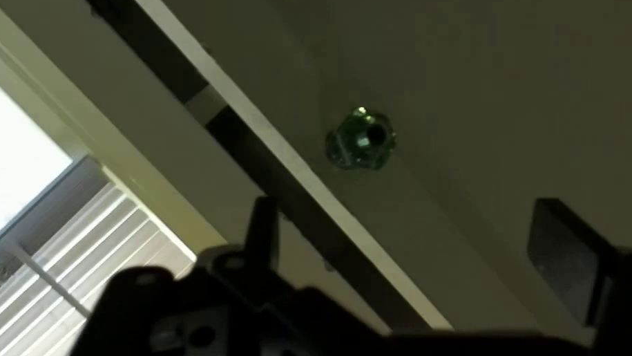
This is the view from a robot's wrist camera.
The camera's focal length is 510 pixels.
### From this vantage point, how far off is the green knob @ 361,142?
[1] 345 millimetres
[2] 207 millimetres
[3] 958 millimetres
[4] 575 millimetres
2

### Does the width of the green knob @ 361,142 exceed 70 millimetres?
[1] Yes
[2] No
2

